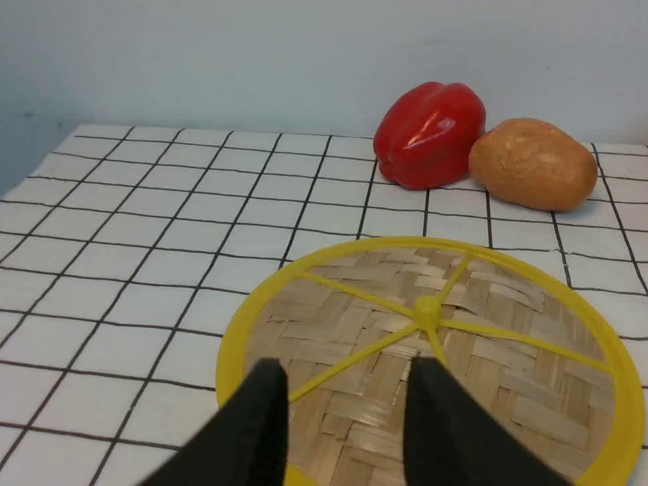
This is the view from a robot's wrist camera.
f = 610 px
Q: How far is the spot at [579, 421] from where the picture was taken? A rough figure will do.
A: About 28 centimeters.
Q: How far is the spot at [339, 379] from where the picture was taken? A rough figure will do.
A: About 29 centimeters.
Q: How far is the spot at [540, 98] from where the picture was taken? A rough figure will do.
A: About 53 centimeters.
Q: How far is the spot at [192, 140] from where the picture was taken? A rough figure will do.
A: About 56 centimeters.
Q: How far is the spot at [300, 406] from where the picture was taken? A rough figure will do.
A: About 28 centimeters.
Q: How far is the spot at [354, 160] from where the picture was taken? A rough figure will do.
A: About 53 centimeters.
